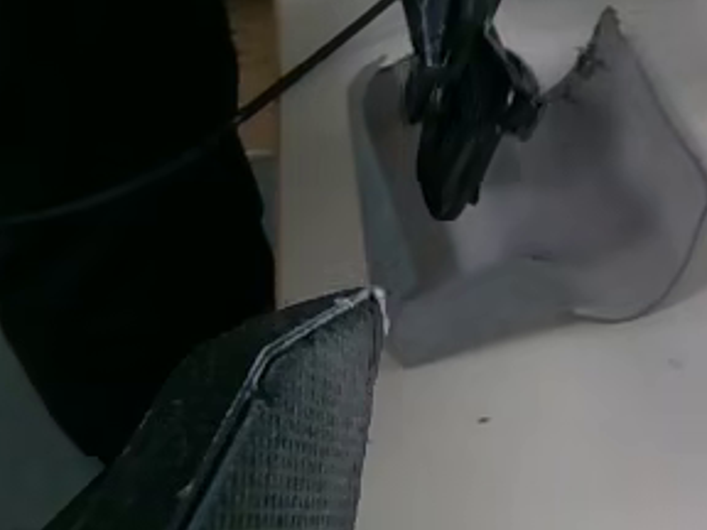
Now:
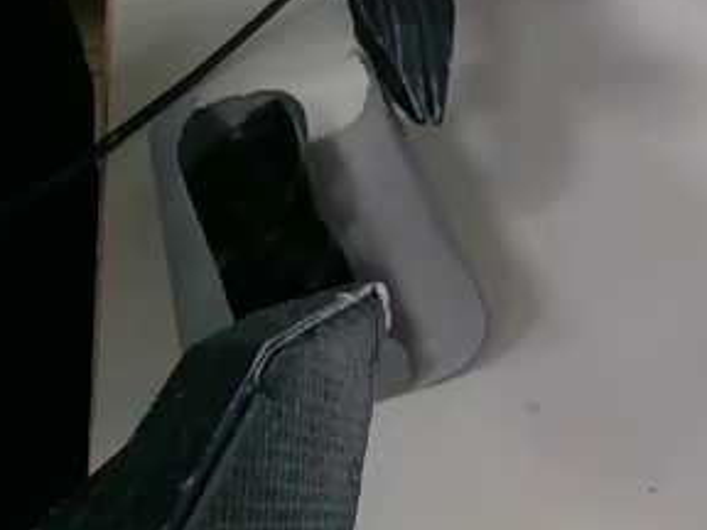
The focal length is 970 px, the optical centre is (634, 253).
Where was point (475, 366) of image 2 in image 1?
[610, 321]
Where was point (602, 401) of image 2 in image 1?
out of view
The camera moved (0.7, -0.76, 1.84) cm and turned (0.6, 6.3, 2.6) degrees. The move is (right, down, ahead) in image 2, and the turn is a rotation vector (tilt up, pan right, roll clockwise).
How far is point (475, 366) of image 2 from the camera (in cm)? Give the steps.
Same point in image 1: (610, 321)
Lens distortion: small
Corrected for the turn = (610, 321) rotated by (-0.6, -6.3, -2.6) degrees = (506, 335)
Parallax in x = 506 - 475 = 31 px
Pixels from centre = 506 - 634 = -128 px
Depth = (focal length * move right - pixels from centre * move ahead) / parallax = (970 * 0.7 - (-128) * 1.84) / 31 = (679 - (-235.52)) / 31 = 914.52 / 31 = 29.5 cm
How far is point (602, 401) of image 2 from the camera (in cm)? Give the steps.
Same point in image 1: out of view, so can't triangulate
Estimated depth ~ 27.6 cm
